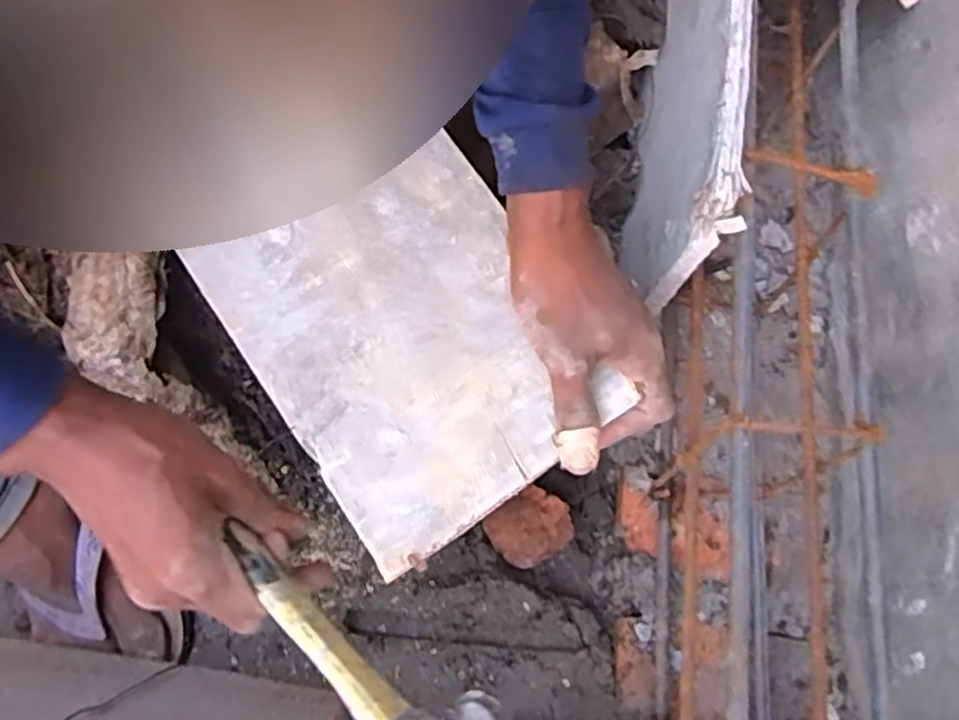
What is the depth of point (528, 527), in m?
0.565
